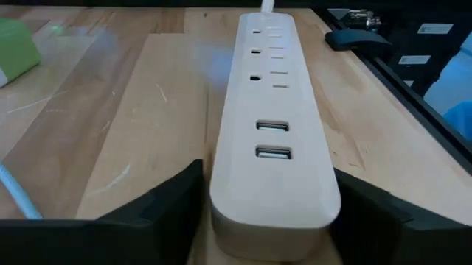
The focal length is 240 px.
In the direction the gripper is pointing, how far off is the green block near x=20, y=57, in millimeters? approximately 75 mm
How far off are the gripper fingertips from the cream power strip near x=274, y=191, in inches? approximately 1.4 in
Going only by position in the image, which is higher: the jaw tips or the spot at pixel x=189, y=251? the jaw tips
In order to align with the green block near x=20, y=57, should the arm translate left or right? left
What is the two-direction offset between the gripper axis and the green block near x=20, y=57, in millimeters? 161 mm to the left, 50 mm up
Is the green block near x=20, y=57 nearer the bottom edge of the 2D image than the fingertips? no
